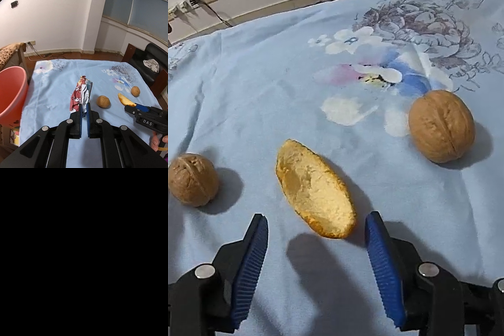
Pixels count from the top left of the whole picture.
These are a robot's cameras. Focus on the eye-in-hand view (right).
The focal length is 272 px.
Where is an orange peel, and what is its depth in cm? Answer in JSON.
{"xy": [315, 192], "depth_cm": 13.4}
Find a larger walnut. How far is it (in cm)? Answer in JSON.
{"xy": [442, 125], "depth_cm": 12.2}
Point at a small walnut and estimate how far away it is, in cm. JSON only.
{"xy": [192, 179], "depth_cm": 14.7}
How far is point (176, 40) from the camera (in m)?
1.57
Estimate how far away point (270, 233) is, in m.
0.14
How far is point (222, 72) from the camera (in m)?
0.26
